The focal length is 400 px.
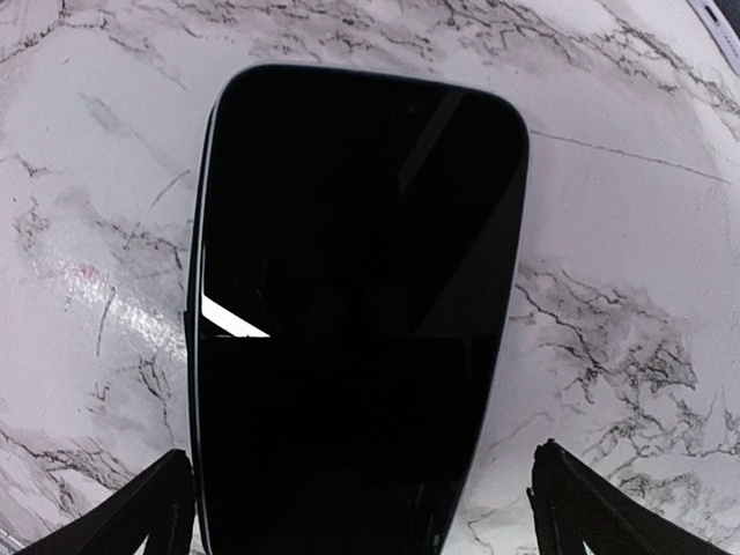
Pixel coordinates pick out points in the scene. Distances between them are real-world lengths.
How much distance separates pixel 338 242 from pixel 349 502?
7.6 centimetres

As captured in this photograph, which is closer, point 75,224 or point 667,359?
point 75,224

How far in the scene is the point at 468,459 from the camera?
11.0cm

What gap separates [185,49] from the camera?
0.091 meters

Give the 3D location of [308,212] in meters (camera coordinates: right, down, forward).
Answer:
(-0.012, -0.015, 0.092)

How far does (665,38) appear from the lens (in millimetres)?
103

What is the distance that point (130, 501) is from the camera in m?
0.064

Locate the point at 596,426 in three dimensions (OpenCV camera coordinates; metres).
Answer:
(0.084, 0.054, 0.118)

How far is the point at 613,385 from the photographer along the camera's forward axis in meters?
0.117

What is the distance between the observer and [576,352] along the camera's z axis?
4.46 inches

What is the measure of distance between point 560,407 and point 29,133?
7.56 inches

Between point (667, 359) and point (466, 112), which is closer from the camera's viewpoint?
point (466, 112)

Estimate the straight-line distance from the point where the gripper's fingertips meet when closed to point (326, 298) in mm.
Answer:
47

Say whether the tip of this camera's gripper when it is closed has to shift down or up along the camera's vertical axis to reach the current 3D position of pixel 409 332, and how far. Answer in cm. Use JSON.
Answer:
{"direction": "up", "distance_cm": 3.7}

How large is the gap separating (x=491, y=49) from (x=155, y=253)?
0.111 meters

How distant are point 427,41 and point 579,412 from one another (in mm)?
127

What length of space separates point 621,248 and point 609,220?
10mm

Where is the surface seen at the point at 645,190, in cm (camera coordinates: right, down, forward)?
(9.7, -2.9, 10.9)

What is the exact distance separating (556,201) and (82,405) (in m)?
0.159

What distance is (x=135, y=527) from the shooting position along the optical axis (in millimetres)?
62

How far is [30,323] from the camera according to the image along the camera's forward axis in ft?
0.315

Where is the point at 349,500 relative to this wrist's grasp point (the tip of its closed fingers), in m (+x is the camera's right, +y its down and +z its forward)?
(-0.004, 0.015, 0.011)

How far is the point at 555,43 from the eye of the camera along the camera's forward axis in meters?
0.100

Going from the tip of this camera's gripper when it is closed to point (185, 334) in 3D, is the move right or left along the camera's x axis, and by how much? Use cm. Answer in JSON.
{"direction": "left", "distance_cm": 4.9}
